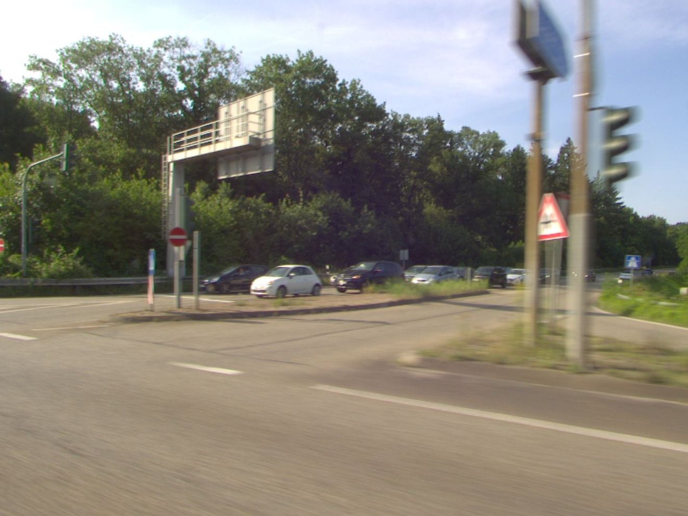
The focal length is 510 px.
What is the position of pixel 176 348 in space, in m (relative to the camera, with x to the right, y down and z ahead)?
(-3.09, 1.60, 9.57)

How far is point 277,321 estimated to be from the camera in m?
14.5

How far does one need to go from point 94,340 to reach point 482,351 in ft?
24.7

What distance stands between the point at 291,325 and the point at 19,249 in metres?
23.1

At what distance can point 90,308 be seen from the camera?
1723 centimetres

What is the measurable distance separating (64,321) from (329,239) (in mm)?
31696

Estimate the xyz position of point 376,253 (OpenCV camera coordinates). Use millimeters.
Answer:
(3397, -514, 52501)

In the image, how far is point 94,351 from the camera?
8969 millimetres

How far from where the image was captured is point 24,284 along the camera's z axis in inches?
955

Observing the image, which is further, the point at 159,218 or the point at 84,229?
the point at 159,218

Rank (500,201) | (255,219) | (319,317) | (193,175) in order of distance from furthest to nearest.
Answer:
(500,201) → (193,175) → (255,219) → (319,317)

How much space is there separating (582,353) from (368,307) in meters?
12.7

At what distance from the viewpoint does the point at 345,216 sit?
147ft

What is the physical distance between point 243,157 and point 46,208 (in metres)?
11.3

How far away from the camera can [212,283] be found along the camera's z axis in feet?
84.3

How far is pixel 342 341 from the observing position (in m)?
11.0

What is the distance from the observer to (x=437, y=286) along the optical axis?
91.8 ft

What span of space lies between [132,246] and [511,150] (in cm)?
5041

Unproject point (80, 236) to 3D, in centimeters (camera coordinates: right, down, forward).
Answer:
(-1393, -111, 2777)

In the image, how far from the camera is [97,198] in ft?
93.3

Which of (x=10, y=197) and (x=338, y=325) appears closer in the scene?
(x=338, y=325)

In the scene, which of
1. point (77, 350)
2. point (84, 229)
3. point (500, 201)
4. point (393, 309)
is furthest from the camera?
point (500, 201)

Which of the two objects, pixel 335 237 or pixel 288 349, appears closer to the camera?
pixel 288 349
